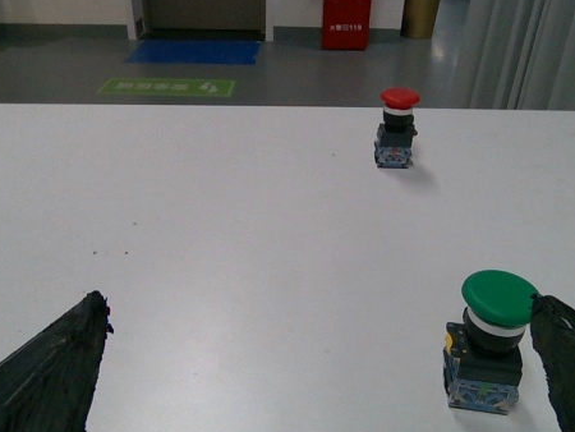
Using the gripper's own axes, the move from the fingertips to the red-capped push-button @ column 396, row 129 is 116 mm to the right, 124 mm down and 388 mm forward.
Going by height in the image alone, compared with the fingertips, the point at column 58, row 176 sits higher.
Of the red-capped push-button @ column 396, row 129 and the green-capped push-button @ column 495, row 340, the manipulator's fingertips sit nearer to the green-capped push-button.
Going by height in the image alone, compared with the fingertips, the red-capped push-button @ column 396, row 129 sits higher.
